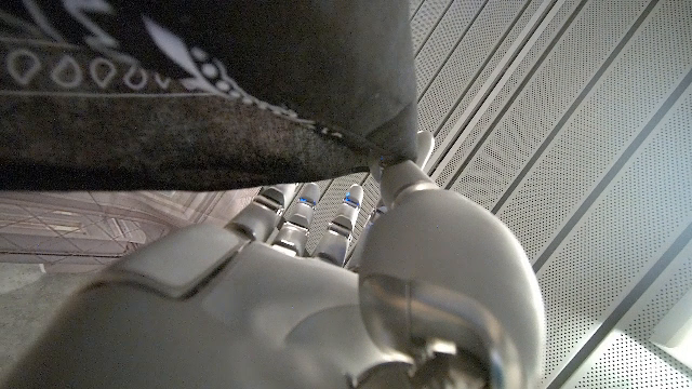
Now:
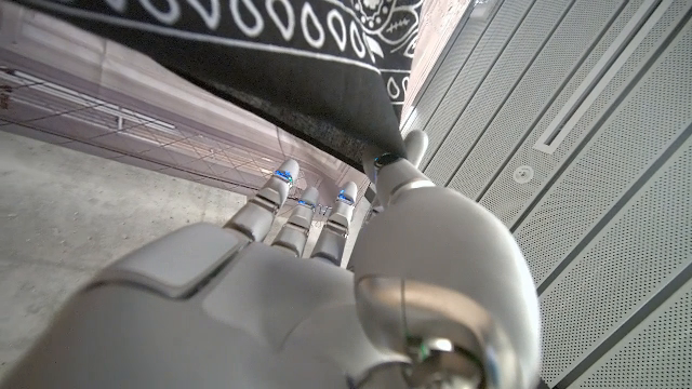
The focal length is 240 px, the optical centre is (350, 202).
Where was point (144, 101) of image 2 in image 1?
out of view
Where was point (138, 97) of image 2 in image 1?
out of view
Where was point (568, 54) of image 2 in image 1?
[443, 102]
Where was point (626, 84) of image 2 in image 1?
[479, 139]
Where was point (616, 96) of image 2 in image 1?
[473, 148]
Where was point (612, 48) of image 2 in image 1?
[472, 105]
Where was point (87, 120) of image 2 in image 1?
out of view
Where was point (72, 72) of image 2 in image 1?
out of view
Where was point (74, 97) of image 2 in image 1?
out of view
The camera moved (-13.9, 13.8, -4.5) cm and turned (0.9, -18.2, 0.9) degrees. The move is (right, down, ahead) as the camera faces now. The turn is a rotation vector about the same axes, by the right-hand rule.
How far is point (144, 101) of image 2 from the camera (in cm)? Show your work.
In image 1: out of view, so can't triangulate
Depth ≈ 47.0 cm
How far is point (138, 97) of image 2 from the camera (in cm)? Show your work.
In image 1: out of view, so can't triangulate
Depth ≈ 46.5 cm
